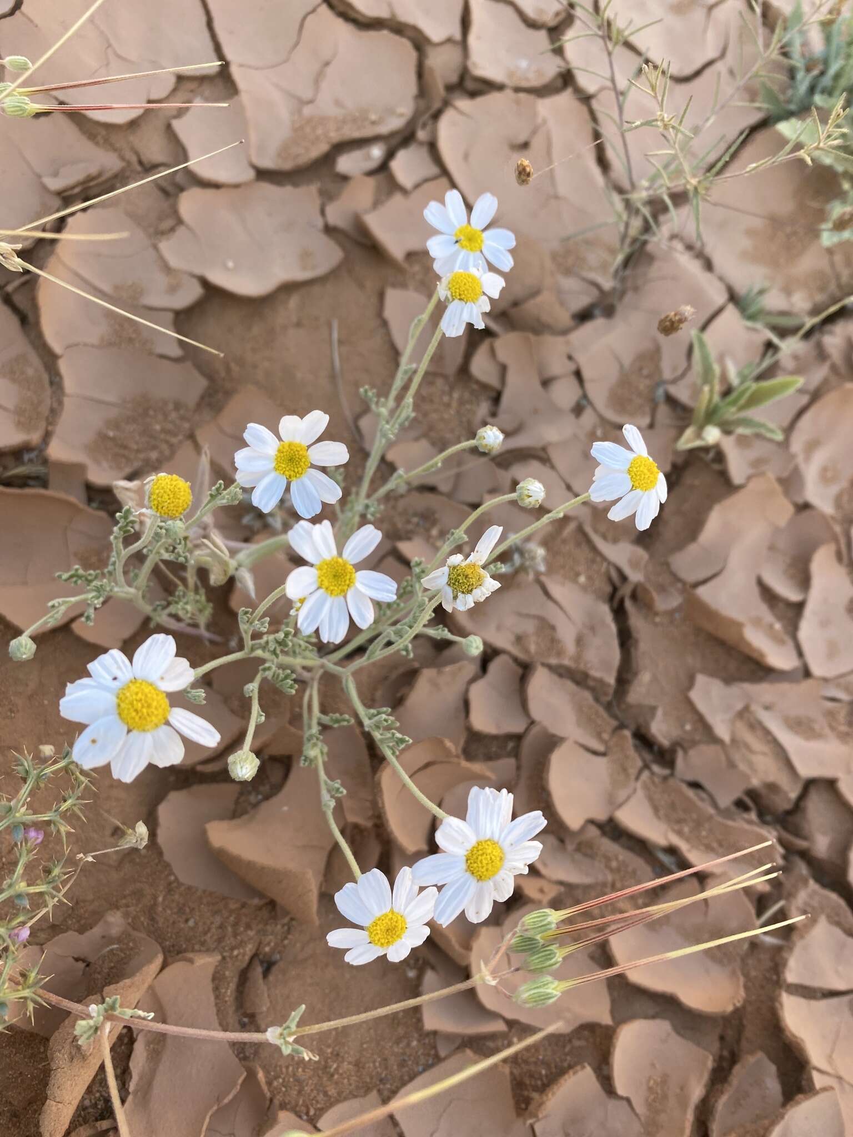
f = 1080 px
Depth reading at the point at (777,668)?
28.9 cm
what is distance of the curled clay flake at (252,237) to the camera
28.0 cm
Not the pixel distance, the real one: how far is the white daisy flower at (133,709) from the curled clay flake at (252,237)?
14.5 cm
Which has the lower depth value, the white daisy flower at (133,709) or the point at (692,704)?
the white daisy flower at (133,709)
